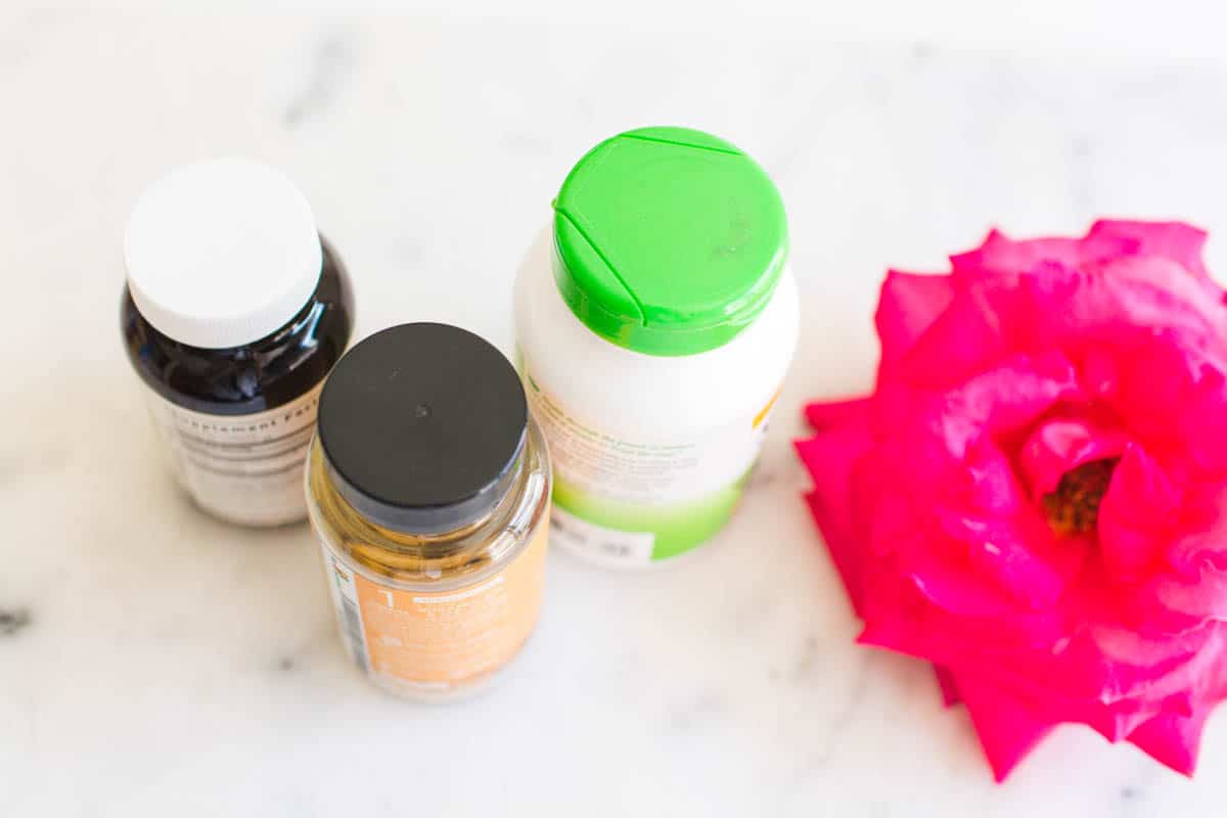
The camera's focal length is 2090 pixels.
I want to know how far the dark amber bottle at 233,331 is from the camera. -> The depth is 45.6 centimetres.
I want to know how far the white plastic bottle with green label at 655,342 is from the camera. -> The depth is 45.7 centimetres.
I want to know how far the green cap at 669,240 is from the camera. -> The depth is 45.6 centimetres.
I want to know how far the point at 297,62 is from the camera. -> The depth is 59.3 centimetres.
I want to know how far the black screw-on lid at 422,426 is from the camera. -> The depth is 43.8 centimetres.
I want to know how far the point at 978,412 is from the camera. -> The depth is 48.2 centimetres.
